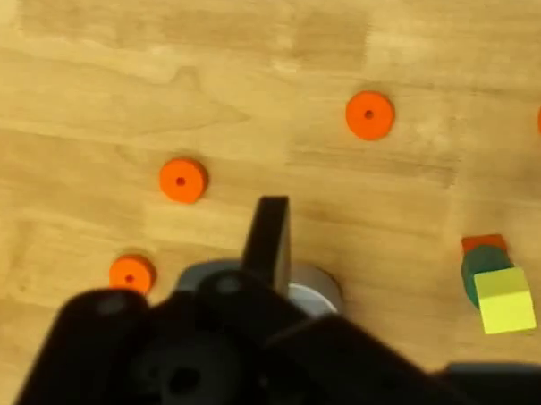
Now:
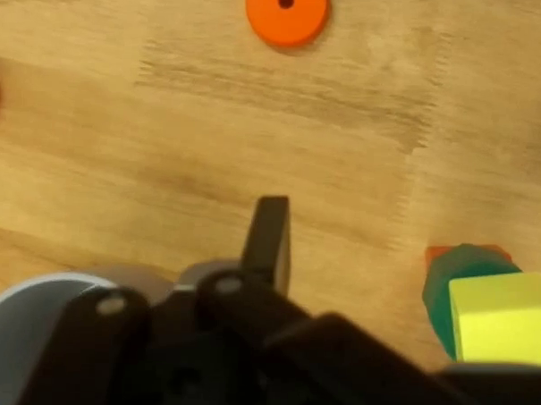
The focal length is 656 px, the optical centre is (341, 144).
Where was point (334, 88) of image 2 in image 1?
[400, 157]
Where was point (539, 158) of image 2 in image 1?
[522, 185]
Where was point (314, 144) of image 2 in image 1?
[392, 188]
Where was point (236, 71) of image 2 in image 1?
[343, 152]
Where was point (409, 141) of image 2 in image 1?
[446, 182]
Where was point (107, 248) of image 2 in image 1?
hidden
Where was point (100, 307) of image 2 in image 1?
on the gripper
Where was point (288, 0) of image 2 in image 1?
[370, 113]
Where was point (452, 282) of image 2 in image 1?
[475, 278]
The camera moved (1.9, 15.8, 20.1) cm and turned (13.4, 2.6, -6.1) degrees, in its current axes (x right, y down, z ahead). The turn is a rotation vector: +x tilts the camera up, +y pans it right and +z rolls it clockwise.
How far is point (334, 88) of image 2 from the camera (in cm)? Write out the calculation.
Match in image 1: (400, 157)
Lens distortion: small
Without the rotation = (400, 157) rotated by (-13.4, -2.6, 6.1) degrees = (361, 318)
Parallax in y = 318 - 88 = 230 px
Pixels from centre = 318 - 144 = 174 px
Depth = (focal length · move down - pixels from centre · move ahead) / parallax = (656 · 15.8 - 174 · 20.1) / 230 = (10364.8 - 3497.4) / 230 = 6867.4 / 230 = 29.9 cm
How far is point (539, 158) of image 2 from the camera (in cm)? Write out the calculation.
Match in image 1: (522, 185)
Lens distortion: small
Without the rotation = (522, 185) rotated by (-13.4, -2.6, 6.1) degrees = (484, 361)
Parallax in y = 361 - 158 = 203 px
Pixels from centre = 361 - 144 = 217 px
Depth = (focal length · move down - pixels from centre · move ahead) / parallax = (656 · 15.8 - 217 · 20.1) / 203 = (10364.8 - 4361.7) / 203 = 6003.1 / 203 = 29.6 cm
